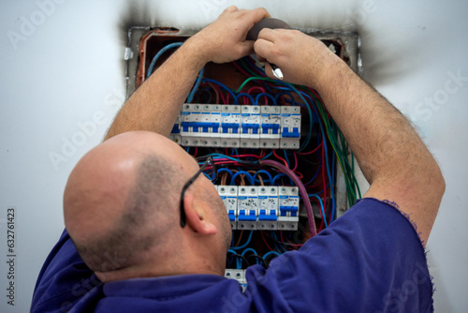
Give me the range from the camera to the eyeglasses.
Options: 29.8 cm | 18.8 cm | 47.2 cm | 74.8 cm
74.8 cm
